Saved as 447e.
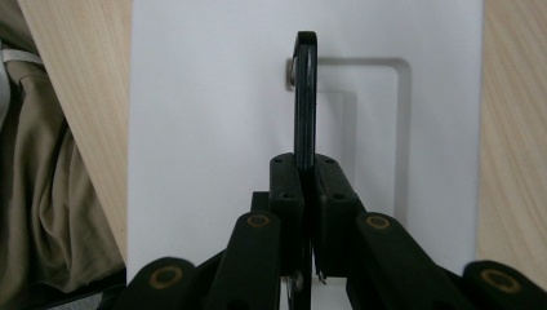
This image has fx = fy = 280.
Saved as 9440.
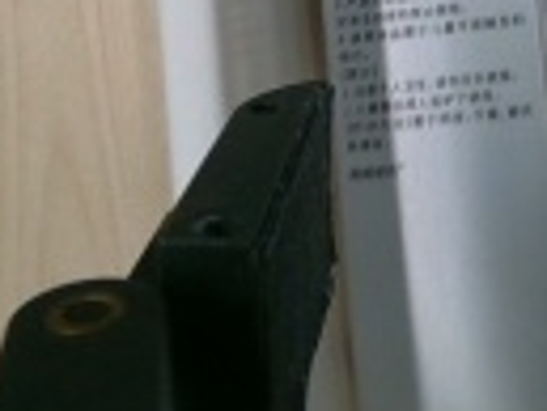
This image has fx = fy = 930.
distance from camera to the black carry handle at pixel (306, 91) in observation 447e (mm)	100
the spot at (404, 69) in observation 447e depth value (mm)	180
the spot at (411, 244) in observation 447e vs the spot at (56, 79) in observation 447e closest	spot at (411, 244) in observation 447e
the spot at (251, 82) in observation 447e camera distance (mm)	185
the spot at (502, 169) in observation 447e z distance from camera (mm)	179
